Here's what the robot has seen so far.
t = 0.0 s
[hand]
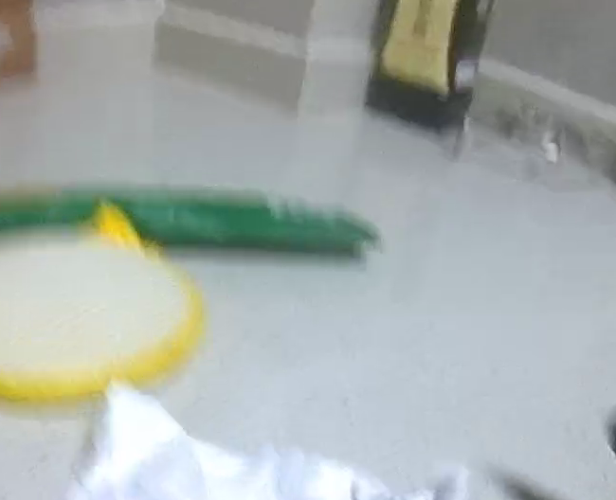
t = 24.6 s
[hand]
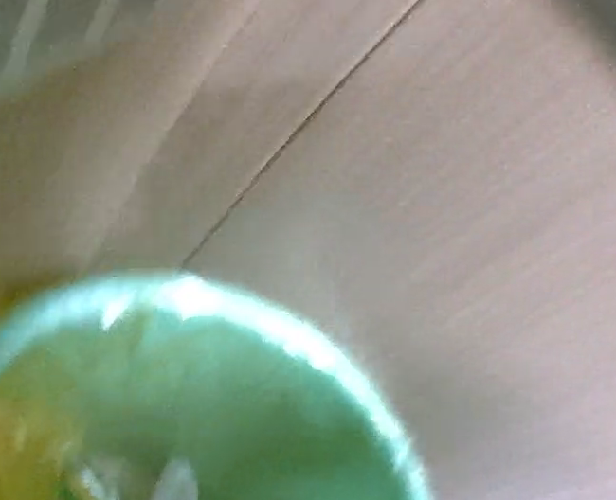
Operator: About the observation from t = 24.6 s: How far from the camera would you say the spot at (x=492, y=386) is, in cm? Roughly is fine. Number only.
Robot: 35
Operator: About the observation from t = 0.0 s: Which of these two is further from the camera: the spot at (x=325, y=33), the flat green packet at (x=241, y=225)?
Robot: spot at (x=325, y=33)
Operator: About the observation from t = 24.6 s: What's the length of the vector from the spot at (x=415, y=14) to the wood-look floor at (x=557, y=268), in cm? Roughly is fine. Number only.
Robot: 13
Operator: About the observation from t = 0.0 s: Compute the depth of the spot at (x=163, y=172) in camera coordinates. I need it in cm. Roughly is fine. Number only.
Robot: 42
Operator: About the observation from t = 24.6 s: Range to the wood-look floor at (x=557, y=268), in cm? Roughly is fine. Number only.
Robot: 30
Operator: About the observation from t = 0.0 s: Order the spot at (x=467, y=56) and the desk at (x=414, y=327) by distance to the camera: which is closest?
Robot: desk at (x=414, y=327)
